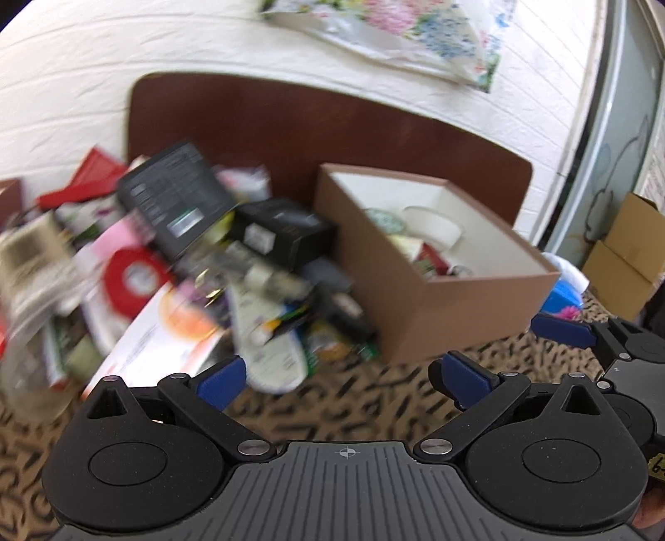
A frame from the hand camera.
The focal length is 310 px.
The range from the camera to the point at (401, 331) is 12 inches.
The extra depth of the point at (474, 142) over the point at (535, 398) is 19 inches.
From the camera's viewpoint, the farther of the point at (291, 181) and the point at (501, 522) is the point at (291, 181).
The depth at the point at (197, 406) is 3 inches.
The point at (458, 372) appears at a camera distance of 5 inches.
The actual distance between the point at (401, 331) and the point at (501, 522) is close to 10 inches.
The distance separating the point at (458, 372) and the point at (197, 406) is roughly 4 inches.
